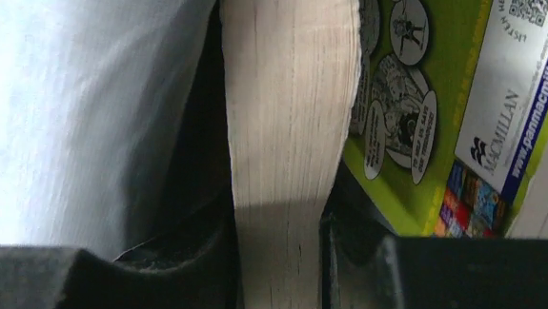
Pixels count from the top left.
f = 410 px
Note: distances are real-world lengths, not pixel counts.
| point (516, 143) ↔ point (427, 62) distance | 0.047 metres |
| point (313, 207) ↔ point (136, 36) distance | 0.052 metres |
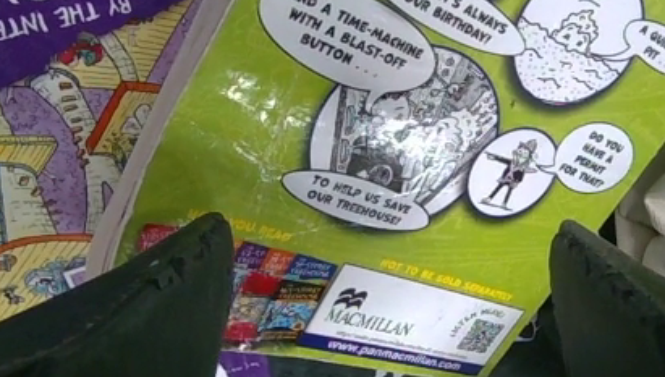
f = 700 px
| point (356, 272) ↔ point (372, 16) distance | 0.069 metres |
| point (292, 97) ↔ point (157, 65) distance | 0.039 metres |
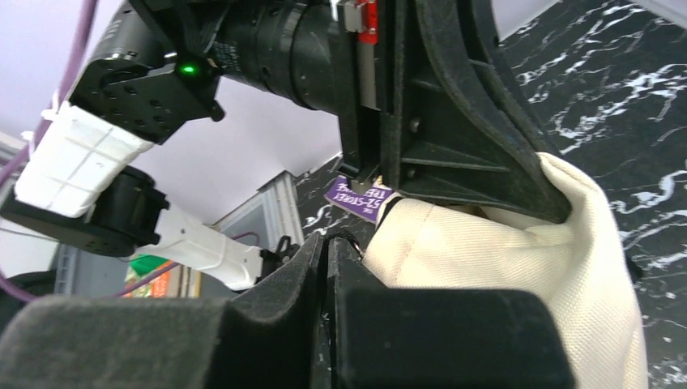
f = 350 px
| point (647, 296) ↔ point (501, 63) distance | 0.417 metres |
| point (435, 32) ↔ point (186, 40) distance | 0.133 metres |
